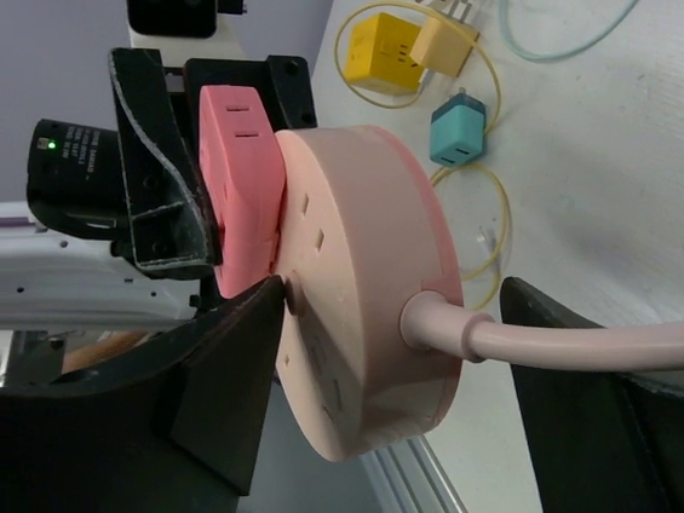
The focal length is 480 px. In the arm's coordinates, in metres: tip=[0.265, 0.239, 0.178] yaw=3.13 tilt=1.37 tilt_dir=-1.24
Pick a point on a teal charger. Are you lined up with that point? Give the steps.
Teal charger: at (458, 122)
Going straight down, the gripper lands at: (680, 318)
Error right in the picture ≈ -0.119 m
Error up in the picture ≈ 0.155 m
Picture right, in the arm's axes = (cos(yaw), sin(yaw)) = (cos(3.13), sin(3.13)) = (-1.000, 0.012)
Picture up, in the arm's axes = (-sin(yaw), cos(yaw)) = (-0.012, -1.000)
Move = error right * picture right + error up * picture up = -0.119 * (-1.000, 0.012) + 0.155 * (-0.012, -1.000) = (0.117, -0.156) m
New position = tip + move = (0.265, 0.239) + (0.117, -0.156) = (0.382, 0.083) m
Distance to move = sqrt(0.117^2 + (-0.156)^2) = 0.195 m
Lined up (within 0.02 m)? 0.195 >= 0.02, so no
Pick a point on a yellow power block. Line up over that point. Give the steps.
Yellow power block: at (380, 65)
Going straight down, the gripper lands at: (680, 318)
Error right in the picture ≈ -0.194 m
Error up in the picture ≈ 0.242 m
Picture right, in the arm's axes = (cos(yaw), sin(yaw)) = (cos(3.13), sin(3.13)) = (-1.000, 0.012)
Picture up, in the arm's axes = (-sin(yaw), cos(yaw)) = (-0.012, -1.000)
Move = error right * picture right + error up * picture up = -0.194 * (-1.000, 0.012) + 0.242 * (-0.012, -1.000) = (0.191, -0.244) m
New position = tip + move = (0.265, 0.239) + (0.191, -0.244) = (0.456, -0.005) m
Distance to move = sqrt(0.191^2 + (-0.244)^2) = 0.310 m
Lined up before moving (within 0.02 m)? 0.310 >= 0.02, so no
